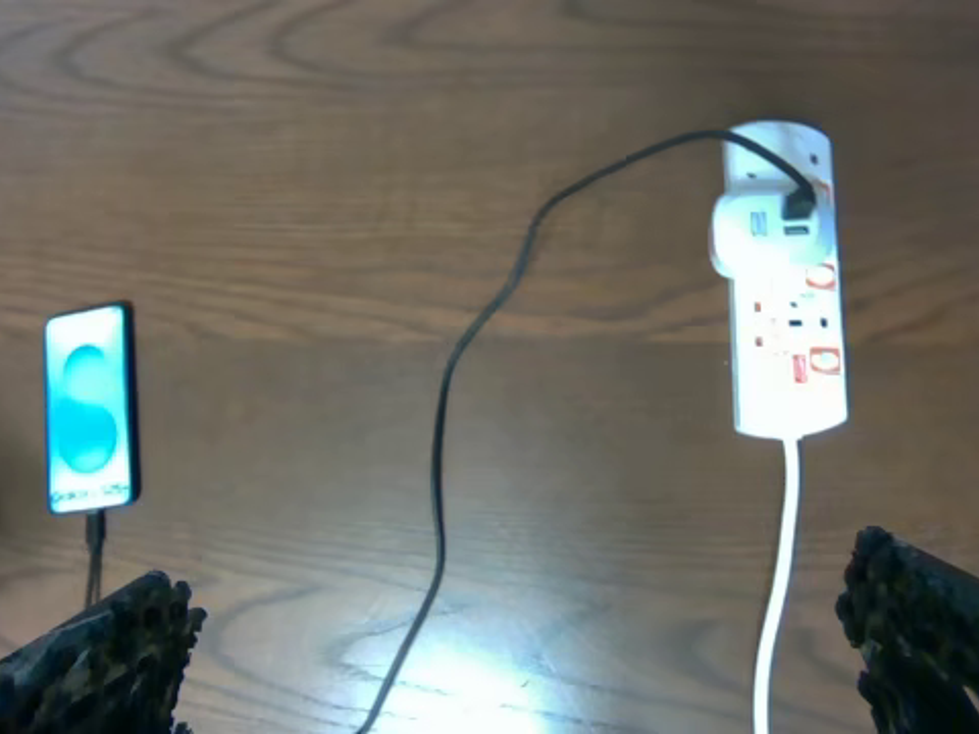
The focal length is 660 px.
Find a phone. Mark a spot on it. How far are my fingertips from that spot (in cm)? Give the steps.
Where the fingertips would meet: at (487, 606), depth ≈ 9.5 cm
Phone: at (94, 482), depth ≈ 50.4 cm
Ahead = object depth − fingertip depth = 50.4 − 9.5 = 40.9 cm
Right of the fingertips ≈ -30.2 cm
Down from the fingertips ≈ 5.6 cm
Total distance = √(ahead² + right² + down²) = √(40.9² + (-30.2)² + 5.6²) = 51.1 cm
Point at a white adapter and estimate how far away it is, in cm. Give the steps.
Position in the image: (774, 253)
Opposite edges: (765, 121), (787, 440)
Size in pixels = √((787 − 765)² + (440 − 121)²) = 320 px
Real size ≈ 20.7 cm
Depth = focal length × real size ÷ size in pixels = 660 × 20.7 ÷ 320 = 42.7 cm
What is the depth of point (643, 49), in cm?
48.3
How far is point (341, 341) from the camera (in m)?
0.493
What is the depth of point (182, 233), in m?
0.530
